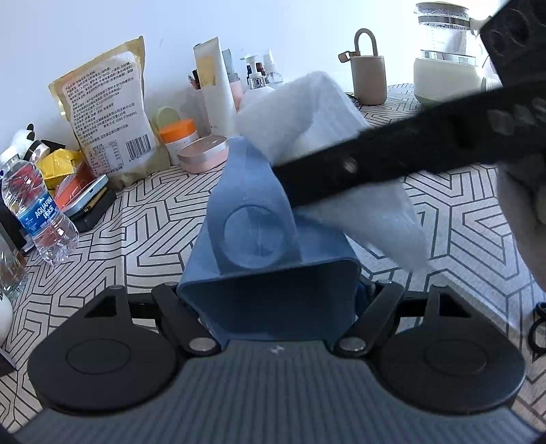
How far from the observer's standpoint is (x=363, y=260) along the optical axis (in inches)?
6.60

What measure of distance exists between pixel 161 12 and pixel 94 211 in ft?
1.30

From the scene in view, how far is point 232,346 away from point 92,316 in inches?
2.11

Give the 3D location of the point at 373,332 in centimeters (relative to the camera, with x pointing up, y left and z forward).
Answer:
(-3.4, -2.8, 6.5)

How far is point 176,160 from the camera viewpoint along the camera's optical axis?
377 mm

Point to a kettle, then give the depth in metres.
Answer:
(447,58), 0.318 metres

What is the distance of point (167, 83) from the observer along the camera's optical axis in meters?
0.41

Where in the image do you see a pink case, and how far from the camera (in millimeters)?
(203, 157), 330 millimeters

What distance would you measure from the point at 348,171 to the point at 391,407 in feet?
0.25

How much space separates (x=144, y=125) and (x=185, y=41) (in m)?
0.22

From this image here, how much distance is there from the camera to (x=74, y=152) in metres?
0.32

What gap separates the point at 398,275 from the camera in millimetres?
150

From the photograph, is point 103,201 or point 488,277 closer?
point 488,277

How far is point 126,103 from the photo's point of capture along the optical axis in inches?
11.91

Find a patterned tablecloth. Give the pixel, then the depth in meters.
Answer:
(461, 222), 0.172 meters

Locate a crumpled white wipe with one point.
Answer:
(307, 106)

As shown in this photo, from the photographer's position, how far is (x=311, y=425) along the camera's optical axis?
1.45 inches

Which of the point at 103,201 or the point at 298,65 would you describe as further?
the point at 298,65

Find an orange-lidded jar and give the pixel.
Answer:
(177,137)

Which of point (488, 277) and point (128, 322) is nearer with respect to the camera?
point (128, 322)

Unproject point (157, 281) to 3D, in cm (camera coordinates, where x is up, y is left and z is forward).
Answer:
(-5.4, 9.5, 18.4)

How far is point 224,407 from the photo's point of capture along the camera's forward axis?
4.1cm

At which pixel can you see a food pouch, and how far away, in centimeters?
(106, 113), 29.8 centimeters
